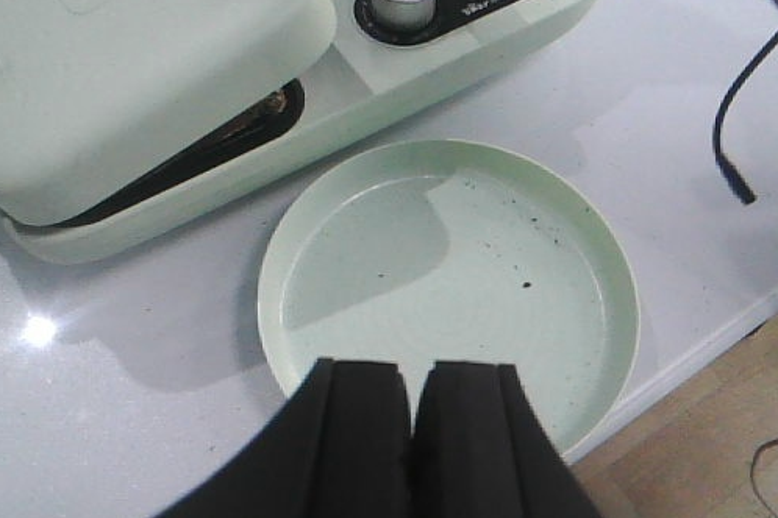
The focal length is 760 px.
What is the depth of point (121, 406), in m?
0.355
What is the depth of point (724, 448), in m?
1.178
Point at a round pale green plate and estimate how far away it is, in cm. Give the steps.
Pixel: (427, 253)
Edges: (269, 244), (638, 323)
Span in pixels = sqrt((638 - 269)**2 + (323 - 244)**2) = 377 px
Actual span ~ 18.5 cm
Distance = focal length * actual span / span in pixels = 760 * 18.5 / 377 = 37.3 cm
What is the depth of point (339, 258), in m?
0.393
